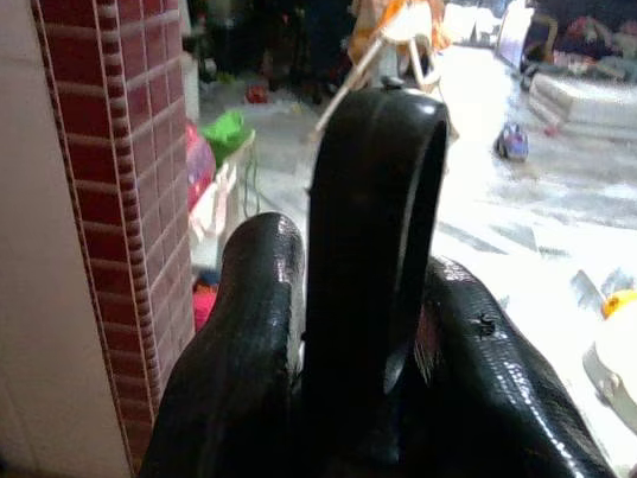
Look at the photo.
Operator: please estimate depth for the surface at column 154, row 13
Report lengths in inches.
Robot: 20.0 in
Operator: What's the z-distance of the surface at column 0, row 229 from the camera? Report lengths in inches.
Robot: 22.1 in
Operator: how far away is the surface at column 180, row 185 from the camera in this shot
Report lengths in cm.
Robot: 66.6 cm
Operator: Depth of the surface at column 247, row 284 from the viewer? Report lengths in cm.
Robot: 7.0 cm
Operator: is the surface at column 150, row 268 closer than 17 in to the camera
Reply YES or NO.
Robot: NO
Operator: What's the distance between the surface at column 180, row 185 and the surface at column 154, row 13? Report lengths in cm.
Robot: 23.0 cm
